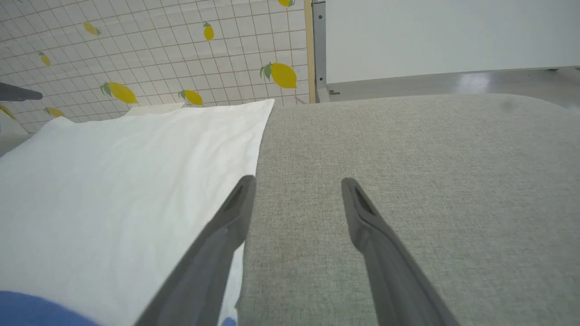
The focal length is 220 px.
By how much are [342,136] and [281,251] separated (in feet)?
0.445

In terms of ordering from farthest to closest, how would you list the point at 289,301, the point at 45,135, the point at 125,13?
the point at 125,13
the point at 45,135
the point at 289,301

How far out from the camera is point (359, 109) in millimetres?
275

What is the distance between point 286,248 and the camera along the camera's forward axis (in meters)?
0.147

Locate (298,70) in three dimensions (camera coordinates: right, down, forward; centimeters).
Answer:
(3.0, -30.3, 73.6)

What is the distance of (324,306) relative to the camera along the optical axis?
121 millimetres

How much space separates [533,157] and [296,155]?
209mm

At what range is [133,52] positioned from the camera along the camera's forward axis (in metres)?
0.705

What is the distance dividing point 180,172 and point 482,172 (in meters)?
0.263

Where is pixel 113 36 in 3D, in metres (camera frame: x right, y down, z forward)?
(-0.551, -0.394, 0.672)

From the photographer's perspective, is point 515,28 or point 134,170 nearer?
point 134,170

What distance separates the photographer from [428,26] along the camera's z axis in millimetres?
776

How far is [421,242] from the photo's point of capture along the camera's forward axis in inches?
5.55

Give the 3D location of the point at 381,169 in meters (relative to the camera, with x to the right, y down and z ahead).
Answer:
(0.078, 0.005, 0.191)

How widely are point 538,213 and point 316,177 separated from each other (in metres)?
0.158

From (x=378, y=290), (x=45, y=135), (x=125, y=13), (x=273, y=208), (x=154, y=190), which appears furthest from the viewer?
(x=125, y=13)

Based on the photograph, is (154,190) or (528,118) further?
(528,118)

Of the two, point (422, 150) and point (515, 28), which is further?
point (515, 28)

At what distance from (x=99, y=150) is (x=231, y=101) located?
1.961 feet

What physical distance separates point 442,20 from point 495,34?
226 millimetres

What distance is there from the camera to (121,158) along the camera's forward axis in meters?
0.242

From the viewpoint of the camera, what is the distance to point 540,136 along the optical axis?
20.8cm

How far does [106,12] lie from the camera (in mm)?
624
